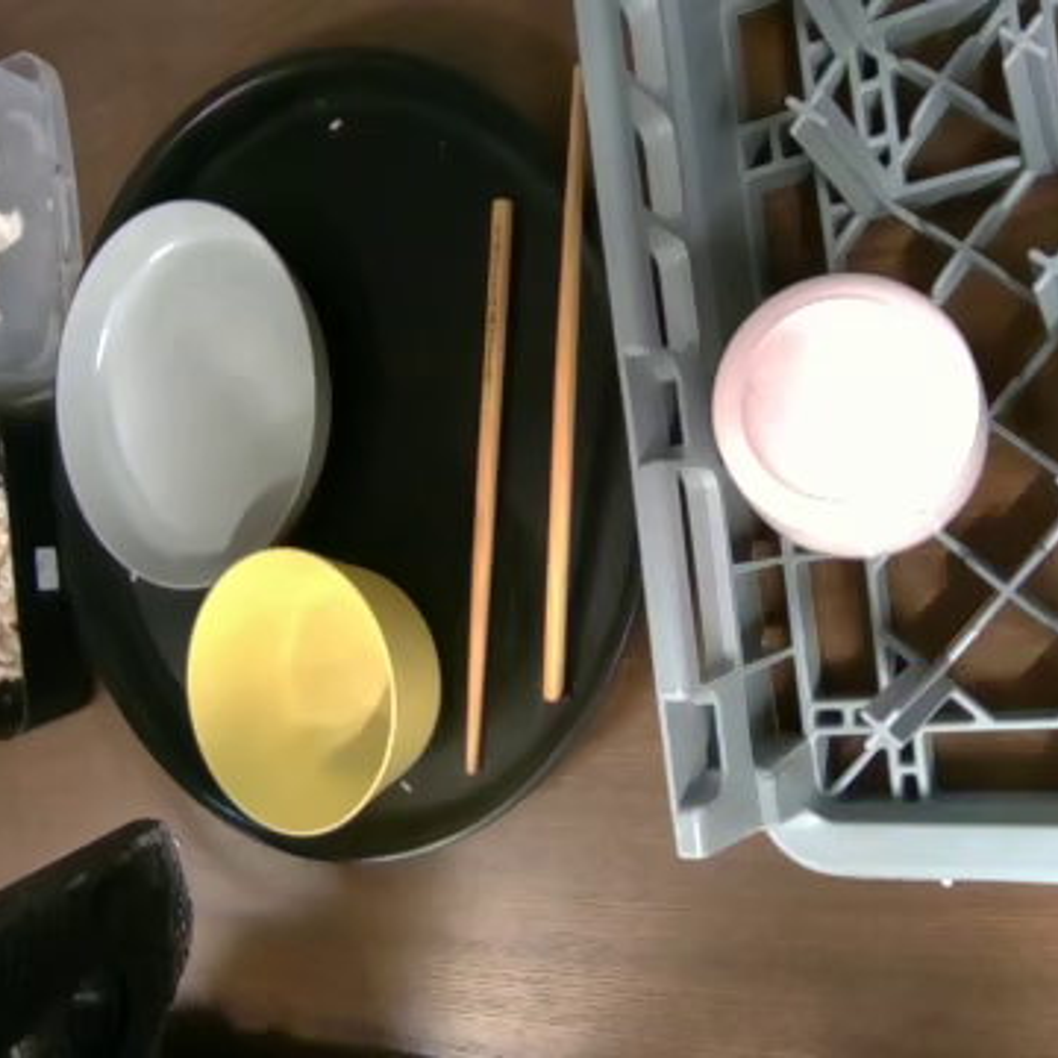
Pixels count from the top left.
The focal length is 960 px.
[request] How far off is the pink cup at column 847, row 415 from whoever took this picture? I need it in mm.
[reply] 207 millimeters
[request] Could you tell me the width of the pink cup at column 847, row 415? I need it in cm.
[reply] 5.7 centimeters
